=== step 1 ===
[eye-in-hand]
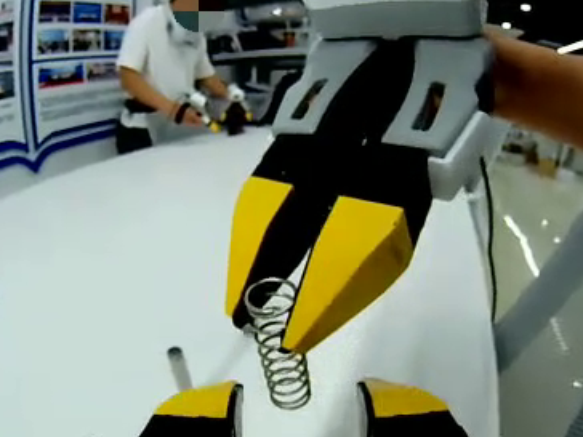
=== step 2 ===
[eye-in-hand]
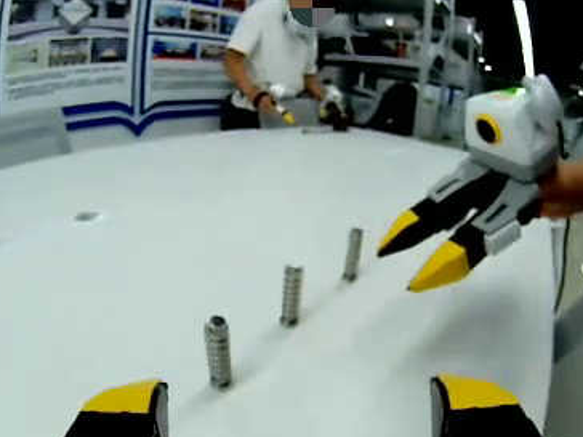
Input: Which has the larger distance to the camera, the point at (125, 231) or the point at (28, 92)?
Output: Probably the point at (28, 92).
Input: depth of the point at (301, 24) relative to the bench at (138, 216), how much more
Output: Estimated 939 mm.
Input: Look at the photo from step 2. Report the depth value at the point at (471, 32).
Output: The depth is 2526 mm.
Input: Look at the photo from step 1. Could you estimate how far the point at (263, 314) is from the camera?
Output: It's 94 mm away.
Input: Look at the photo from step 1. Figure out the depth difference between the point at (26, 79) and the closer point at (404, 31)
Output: Depth difference is 1434 mm.
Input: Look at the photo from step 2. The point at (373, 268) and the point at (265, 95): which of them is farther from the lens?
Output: The point at (265, 95) is farther.
